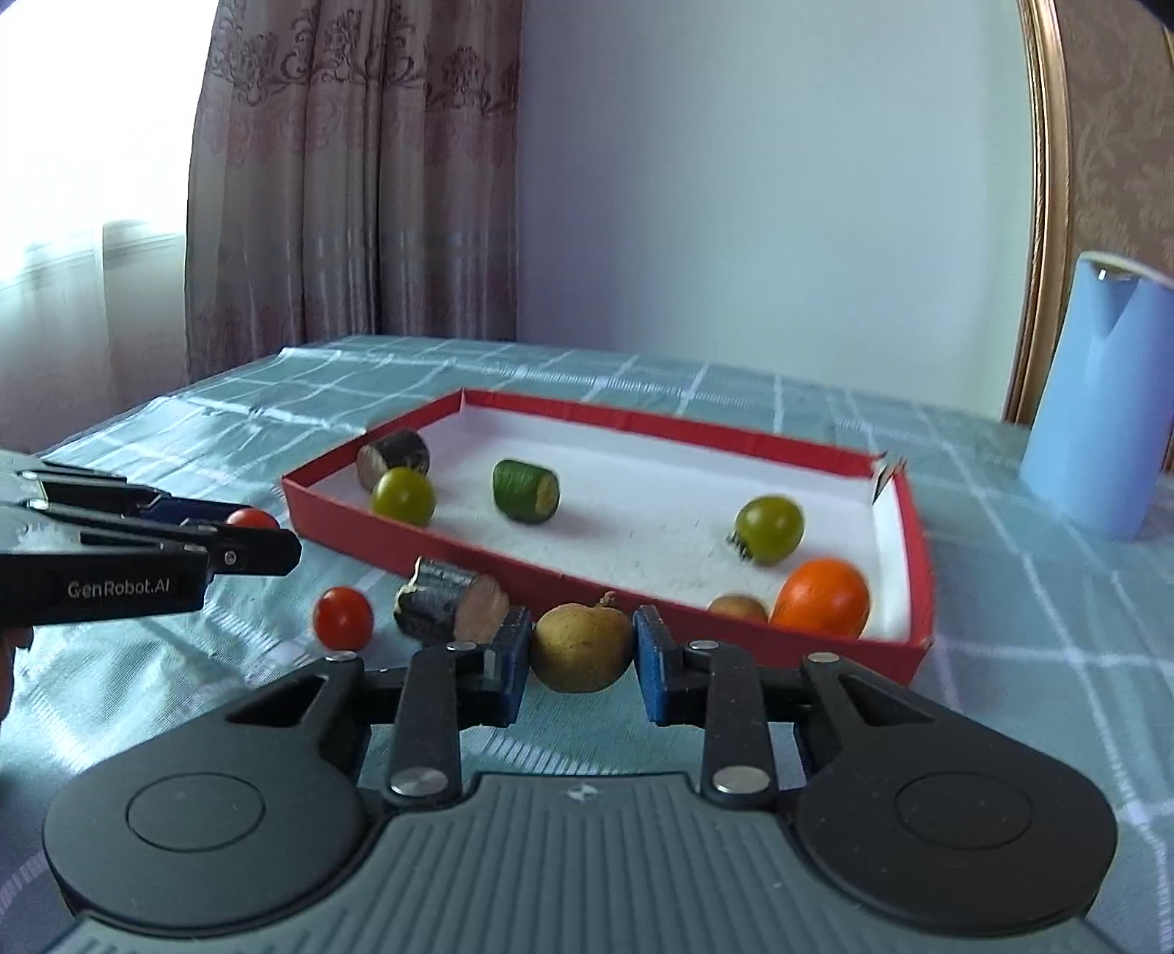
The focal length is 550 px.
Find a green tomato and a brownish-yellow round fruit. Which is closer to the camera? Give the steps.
Green tomato: at (768, 528), depth ≈ 25.7 cm
Brownish-yellow round fruit: at (735, 607), depth ≈ 20.1 cm
Compare the depths: 20.1 < 25.7
Closer to the camera: brownish-yellow round fruit
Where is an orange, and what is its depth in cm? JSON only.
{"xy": [825, 597], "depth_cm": 18.4}
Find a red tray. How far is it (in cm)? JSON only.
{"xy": [609, 455], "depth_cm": 38.1}
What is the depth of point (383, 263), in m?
1.064
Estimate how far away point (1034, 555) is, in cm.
27.4
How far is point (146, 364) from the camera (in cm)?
78.1
